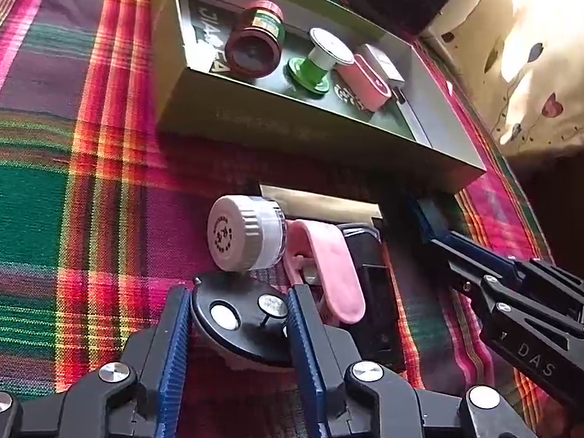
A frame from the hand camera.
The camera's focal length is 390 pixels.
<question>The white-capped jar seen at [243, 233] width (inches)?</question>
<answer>1.2</answer>
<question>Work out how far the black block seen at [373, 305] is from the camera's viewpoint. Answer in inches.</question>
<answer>5.6</answer>
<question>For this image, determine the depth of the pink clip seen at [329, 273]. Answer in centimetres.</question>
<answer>14.0</answer>
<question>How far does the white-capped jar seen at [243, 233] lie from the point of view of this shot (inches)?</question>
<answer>5.1</answer>
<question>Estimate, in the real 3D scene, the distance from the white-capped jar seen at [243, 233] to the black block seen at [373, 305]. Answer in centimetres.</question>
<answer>6.1</answer>
